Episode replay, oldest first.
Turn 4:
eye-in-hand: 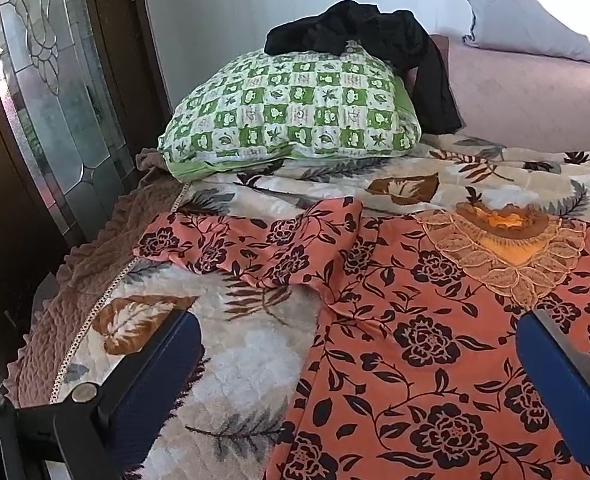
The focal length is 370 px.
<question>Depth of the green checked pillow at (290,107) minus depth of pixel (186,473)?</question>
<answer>The gap is 32.1 centimeters.</answer>
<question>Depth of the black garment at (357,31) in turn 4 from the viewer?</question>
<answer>About 71.2 centimeters from the camera.</answer>
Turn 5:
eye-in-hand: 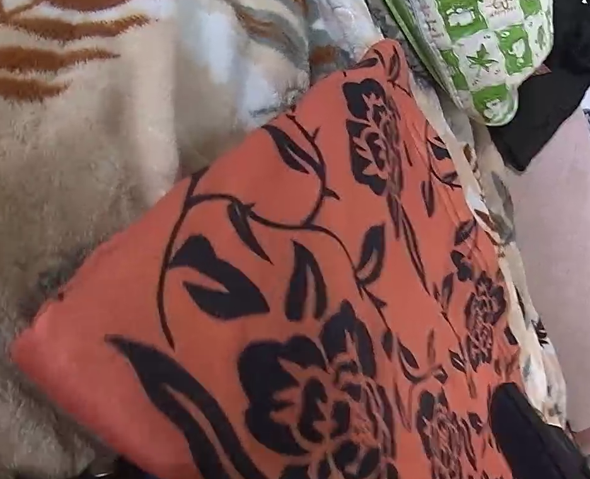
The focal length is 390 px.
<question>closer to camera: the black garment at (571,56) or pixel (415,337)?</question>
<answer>Pixel (415,337), I think.</answer>
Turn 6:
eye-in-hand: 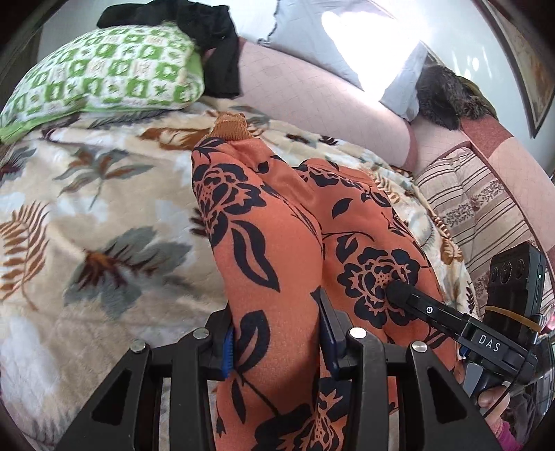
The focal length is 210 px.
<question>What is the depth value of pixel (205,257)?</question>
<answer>It's 23.2 centimeters away.</answer>
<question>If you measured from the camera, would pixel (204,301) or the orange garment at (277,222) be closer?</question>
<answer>It's the orange garment at (277,222).</answer>
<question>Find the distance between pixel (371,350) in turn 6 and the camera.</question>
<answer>About 6.5 centimeters from the camera.</answer>
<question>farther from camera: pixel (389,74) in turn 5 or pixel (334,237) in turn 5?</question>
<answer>That would be pixel (389,74) in turn 5.</answer>
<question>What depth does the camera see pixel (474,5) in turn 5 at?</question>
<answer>I'd say 26.6 centimeters.</answer>
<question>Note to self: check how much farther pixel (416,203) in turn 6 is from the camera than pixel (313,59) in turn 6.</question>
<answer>I'd say 11.9 centimeters.</answer>
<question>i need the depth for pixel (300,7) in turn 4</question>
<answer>Roughly 93.7 centimeters from the viewpoint.</answer>
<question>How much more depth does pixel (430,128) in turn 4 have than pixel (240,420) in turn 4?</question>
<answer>Around 34.2 centimeters, I think.</answer>
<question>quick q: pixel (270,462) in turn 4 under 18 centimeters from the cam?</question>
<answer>No.</answer>
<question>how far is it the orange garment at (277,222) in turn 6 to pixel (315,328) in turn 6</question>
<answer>5.6 centimeters or so.</answer>
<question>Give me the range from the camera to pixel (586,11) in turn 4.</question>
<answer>Close to 53.5 centimeters.</answer>
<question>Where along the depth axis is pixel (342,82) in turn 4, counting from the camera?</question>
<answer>I'd estimate 65.0 centimeters.</answer>
